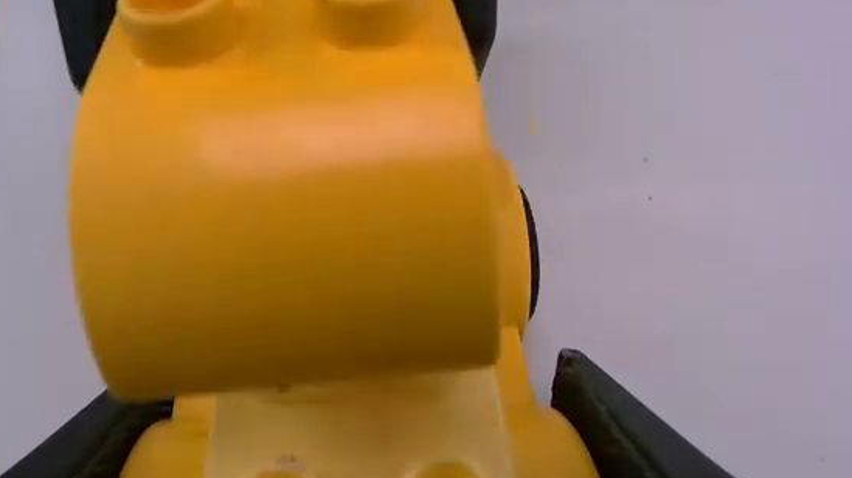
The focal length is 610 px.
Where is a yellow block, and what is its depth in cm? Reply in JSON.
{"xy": [287, 191], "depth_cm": 4.5}
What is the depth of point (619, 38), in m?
0.177
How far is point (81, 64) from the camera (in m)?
0.062
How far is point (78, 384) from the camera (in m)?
0.109
